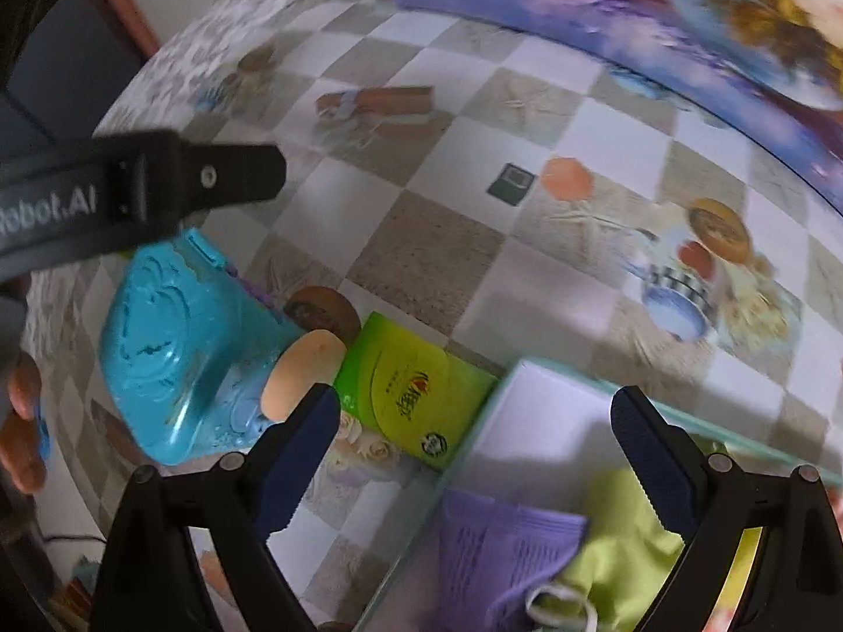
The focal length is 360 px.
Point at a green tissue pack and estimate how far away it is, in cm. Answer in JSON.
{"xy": [408, 394], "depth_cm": 14.5}
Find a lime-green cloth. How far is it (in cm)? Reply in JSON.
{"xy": [630, 562], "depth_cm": 10.5}
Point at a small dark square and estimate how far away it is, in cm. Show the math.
Pixel: (510, 181)
Endpoints: (497, 176), (528, 193)
Apparent size = sqrt((528 - 497)^2 + (193 - 176)^2) = 35 px
True size ≈ 2.1 cm
Depth = focal length * true size / apparent size = 360 * 2.1 / 35 = 21.6 cm
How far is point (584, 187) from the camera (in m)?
0.20
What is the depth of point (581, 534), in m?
0.12
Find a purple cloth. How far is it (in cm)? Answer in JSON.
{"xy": [513, 545], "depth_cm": 11.6}
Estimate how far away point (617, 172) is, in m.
0.20
